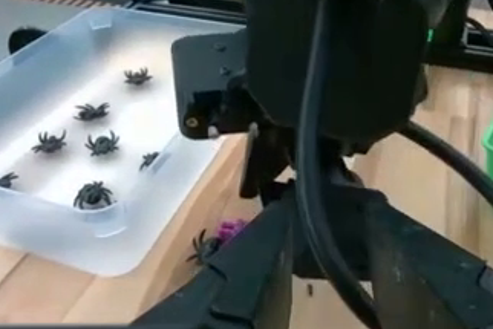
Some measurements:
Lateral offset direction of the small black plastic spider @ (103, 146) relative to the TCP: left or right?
Left.
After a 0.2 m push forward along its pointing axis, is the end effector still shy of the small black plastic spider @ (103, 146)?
Yes.
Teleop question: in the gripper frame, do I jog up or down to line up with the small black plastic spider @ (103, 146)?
Down.
